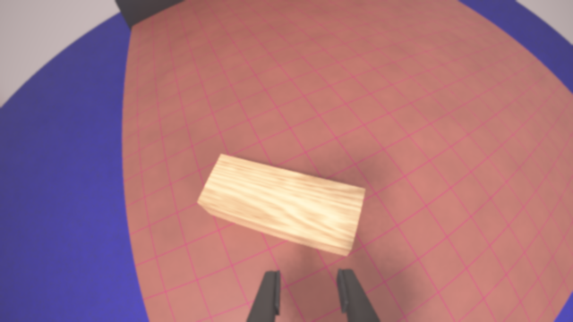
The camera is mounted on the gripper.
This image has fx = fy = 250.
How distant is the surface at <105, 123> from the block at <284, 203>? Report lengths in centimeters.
186.1cm.
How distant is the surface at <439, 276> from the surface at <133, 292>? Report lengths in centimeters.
118.6cm.
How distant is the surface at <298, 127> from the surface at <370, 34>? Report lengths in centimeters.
23.9cm.
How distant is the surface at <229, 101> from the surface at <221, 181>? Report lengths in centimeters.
14.2cm.
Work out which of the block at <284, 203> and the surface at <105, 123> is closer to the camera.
The block at <284, 203>.
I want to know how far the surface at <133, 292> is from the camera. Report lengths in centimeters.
88.3cm.
